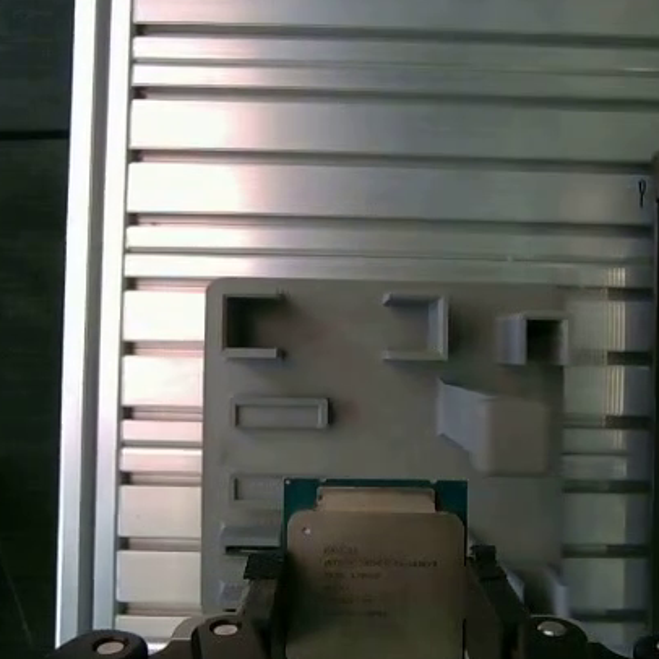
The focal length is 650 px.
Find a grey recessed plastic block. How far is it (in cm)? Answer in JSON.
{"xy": [531, 336], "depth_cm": 38.3}
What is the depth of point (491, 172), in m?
0.402
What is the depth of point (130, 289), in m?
0.402
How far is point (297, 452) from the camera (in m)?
0.388
